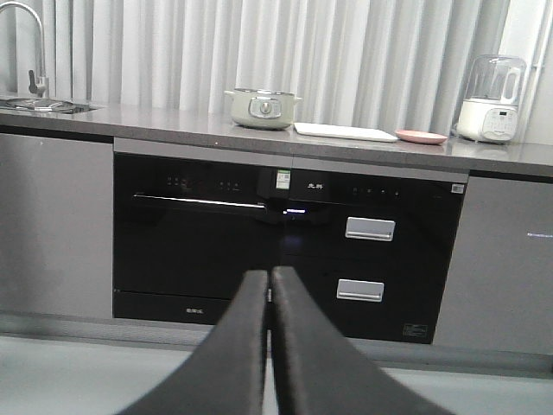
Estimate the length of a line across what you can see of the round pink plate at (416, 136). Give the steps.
Actual size: about 18.4 cm
Opposite edges: (395, 134), (445, 140)
Size in pixels = sqrt((445 - 395)^2 + (140 - 134)^2) = 50 px
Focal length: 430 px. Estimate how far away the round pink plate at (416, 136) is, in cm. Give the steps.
Depth = focal length * actual size / size in pixels = 430 * 18.4 / 50 = 158.2 cm
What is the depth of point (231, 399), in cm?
6.2
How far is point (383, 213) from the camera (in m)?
1.479
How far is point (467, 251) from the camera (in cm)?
151.5
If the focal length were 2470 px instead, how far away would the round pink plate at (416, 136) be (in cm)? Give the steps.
Depth = focal length * actual size / size in pixels = 2470 * 18.4 / 50 = 909.0 cm
